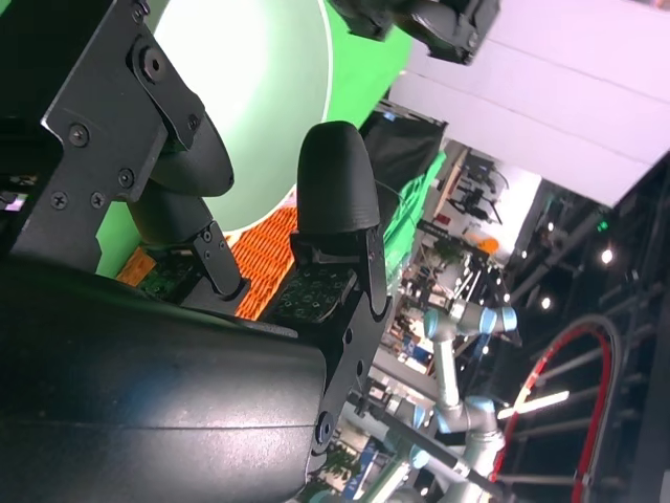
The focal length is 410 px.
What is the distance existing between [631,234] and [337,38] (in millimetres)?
5079

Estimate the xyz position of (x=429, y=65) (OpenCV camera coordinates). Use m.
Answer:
(0.558, -1.172, 2.558)

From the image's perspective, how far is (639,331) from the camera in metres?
3.69

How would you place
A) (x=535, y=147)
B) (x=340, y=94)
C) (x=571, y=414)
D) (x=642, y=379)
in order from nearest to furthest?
(x=340, y=94) < (x=535, y=147) < (x=642, y=379) < (x=571, y=414)

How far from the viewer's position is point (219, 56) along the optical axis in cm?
35.3

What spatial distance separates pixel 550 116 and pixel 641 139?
48.9 centimetres

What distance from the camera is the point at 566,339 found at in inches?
183.62

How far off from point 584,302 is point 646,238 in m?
0.98

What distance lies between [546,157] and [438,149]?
65.93 inches

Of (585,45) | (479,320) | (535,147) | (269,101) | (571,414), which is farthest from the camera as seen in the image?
(571,414)

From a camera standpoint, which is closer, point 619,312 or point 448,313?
point 448,313

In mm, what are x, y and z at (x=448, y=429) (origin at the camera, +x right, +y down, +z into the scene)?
(382, 637, 1440)

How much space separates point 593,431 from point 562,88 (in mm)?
3039

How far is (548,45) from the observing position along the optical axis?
2.16 metres

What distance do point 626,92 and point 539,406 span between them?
3726 millimetres

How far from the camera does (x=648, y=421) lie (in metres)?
3.06

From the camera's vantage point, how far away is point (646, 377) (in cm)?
348.0

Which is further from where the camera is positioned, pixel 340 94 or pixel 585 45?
pixel 585 45

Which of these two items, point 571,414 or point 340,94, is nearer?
point 340,94

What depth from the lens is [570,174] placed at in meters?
2.56

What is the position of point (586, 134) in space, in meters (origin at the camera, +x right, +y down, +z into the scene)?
(1.433, -0.677, 2.350)

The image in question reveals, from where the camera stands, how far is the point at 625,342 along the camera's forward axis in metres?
3.80

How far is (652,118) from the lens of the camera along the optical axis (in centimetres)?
214.1
